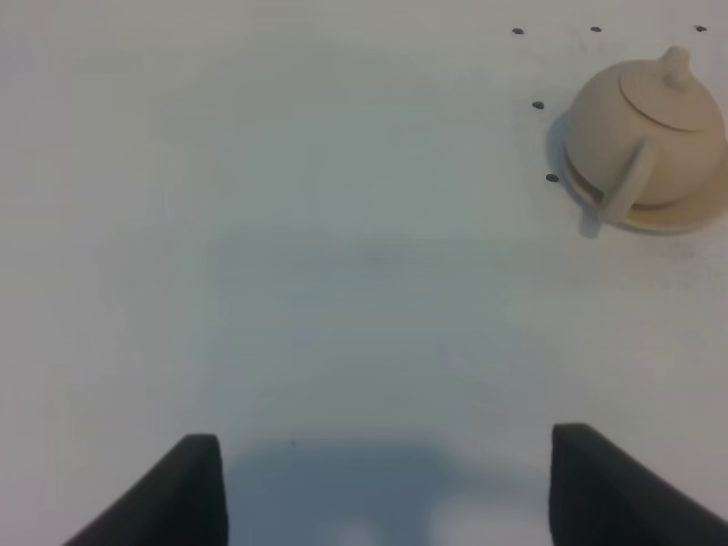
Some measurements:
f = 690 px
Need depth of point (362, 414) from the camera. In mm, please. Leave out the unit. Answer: 343
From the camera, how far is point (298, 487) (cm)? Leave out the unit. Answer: 32.1
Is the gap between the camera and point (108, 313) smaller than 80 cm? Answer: Yes
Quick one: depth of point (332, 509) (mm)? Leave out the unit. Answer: 316
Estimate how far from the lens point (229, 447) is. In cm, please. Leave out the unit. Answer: 33.0
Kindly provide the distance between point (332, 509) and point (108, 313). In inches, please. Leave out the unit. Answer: 6.2
